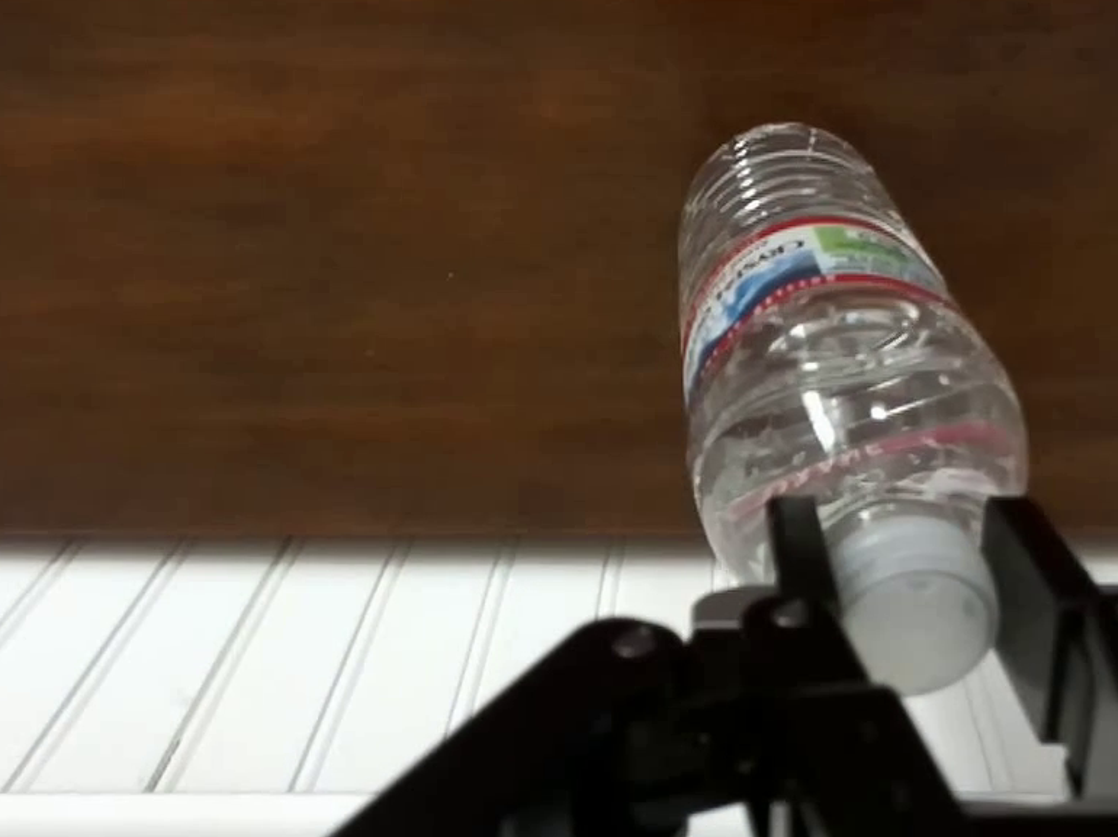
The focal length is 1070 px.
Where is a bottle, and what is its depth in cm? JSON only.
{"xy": [850, 393], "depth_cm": 18.8}
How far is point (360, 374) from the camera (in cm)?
36.6
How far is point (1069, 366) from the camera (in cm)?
36.2
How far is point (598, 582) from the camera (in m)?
0.40
